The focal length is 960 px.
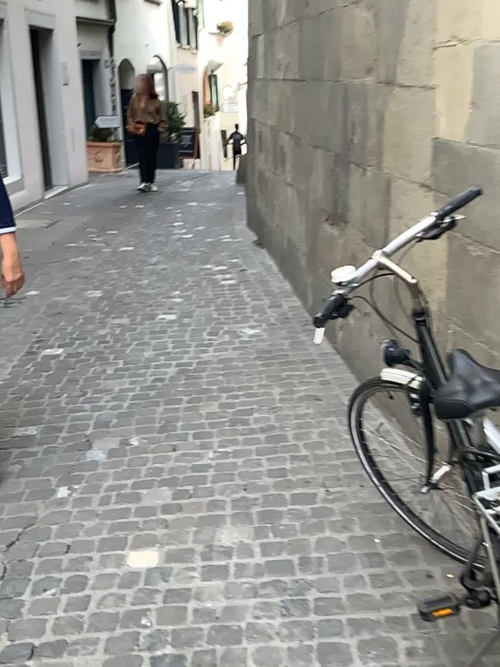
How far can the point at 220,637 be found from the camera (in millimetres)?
2577

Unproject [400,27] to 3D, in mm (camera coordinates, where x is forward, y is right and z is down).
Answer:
(3674, 580, -1179)

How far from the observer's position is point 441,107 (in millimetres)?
3203

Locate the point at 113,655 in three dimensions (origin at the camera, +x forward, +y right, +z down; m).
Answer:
(2.54, -0.36, 0.84)

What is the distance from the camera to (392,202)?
3.82 meters

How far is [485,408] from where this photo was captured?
5.73 ft

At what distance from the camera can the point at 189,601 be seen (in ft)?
9.05

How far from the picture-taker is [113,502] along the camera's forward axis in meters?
3.42

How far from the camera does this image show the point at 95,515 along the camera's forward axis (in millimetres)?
3327

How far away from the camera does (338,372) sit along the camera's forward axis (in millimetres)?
4533

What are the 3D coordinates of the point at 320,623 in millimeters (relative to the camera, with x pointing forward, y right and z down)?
(2603, 190, 786)

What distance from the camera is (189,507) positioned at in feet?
10.9

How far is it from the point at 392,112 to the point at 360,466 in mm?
1415
